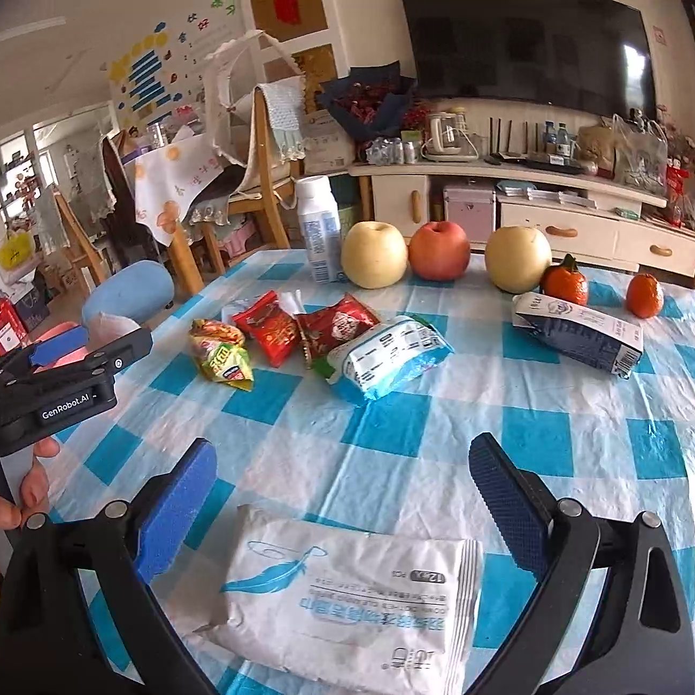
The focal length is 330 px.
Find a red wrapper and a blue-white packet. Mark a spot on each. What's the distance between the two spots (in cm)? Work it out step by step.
Red wrapper: pixel (265, 319), depth ≈ 31.1 cm
Blue-white packet: pixel (372, 365), depth ≈ 24.2 cm
Difference in the image plane ≈ 10.5 cm
Depth difference = 31.1 − 24.2 = 6.9 cm
Total distance = √(difference in the image plane² + depth difference²) = √(10.5² + 6.9²) = 12.6 cm
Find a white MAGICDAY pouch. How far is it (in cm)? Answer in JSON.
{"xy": [339, 607], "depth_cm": 12.2}
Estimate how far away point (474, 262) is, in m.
0.402
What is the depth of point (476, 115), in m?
1.132
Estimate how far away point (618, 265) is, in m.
1.010
